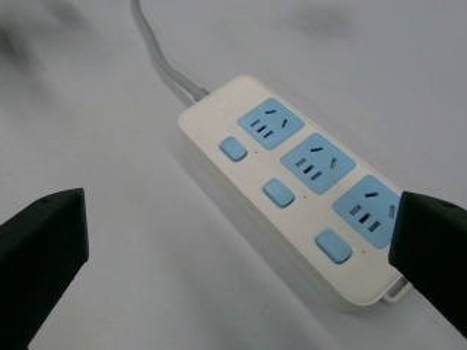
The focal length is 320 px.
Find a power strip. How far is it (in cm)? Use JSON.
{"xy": [323, 200], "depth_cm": 18.3}
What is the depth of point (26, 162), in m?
0.26
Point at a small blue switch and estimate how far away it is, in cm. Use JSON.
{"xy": [332, 244], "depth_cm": 16.9}
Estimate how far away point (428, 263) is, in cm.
8.1
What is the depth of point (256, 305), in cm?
18.6
